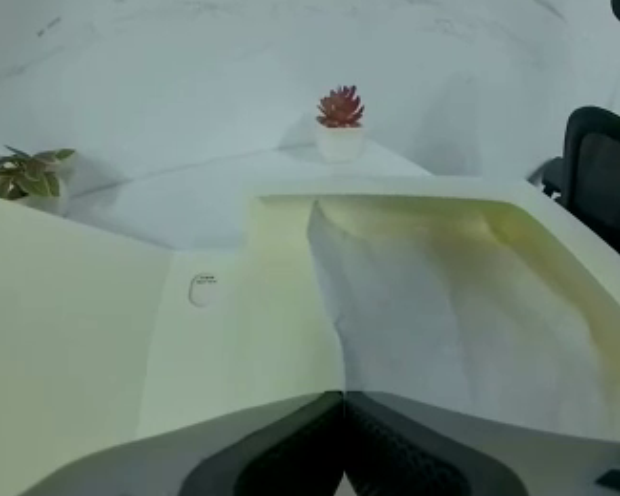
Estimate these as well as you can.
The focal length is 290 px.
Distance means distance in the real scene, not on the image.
How far off is the spot at pixel <132, 220> from the spot at pixel <128, 123>? Answer: Roughly 109 mm.
How far off is the spot at pixel <203, 342> from the spot at pixel <193, 145>? Answer: Roughly 246 mm.
How far off is the spot at pixel <149, 159> from the spot at pixel <262, 88>? Answer: Roughly 151 mm.
Range to the spot at pixel <262, 88>? Answer: About 311 mm from the camera.
How far away from the viewer does the spot at pixel <149, 159> sit? Answer: Looks like 298 mm.
